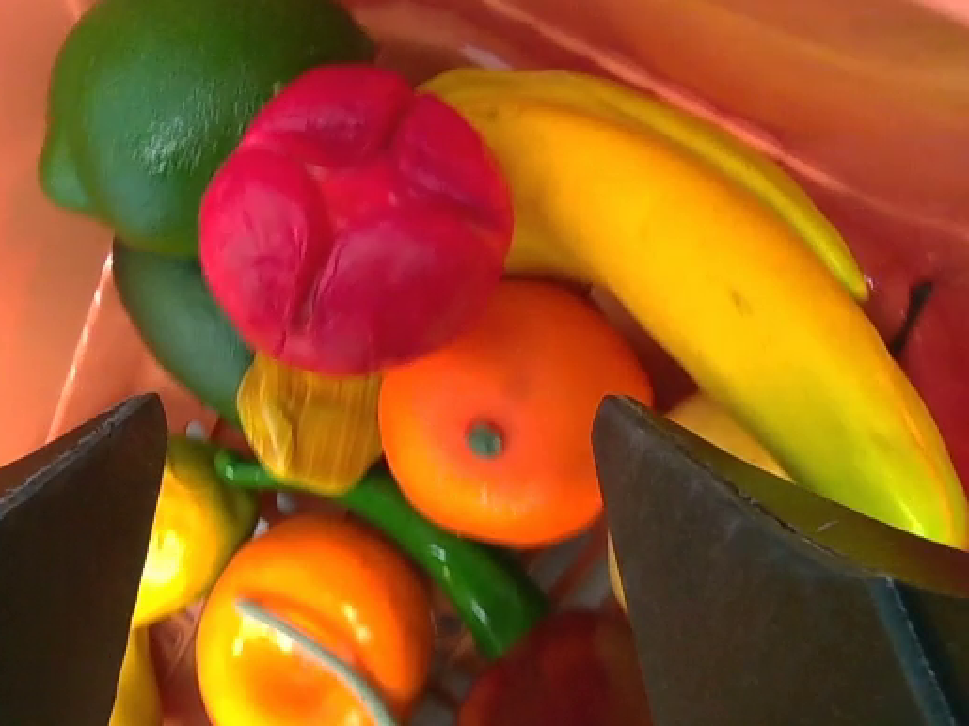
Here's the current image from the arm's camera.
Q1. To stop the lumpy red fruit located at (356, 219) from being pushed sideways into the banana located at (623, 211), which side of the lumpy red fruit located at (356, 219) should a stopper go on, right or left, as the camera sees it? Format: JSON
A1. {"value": "right"}

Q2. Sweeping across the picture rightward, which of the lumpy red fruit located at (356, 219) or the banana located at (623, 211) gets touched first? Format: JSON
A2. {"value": "the lumpy red fruit"}

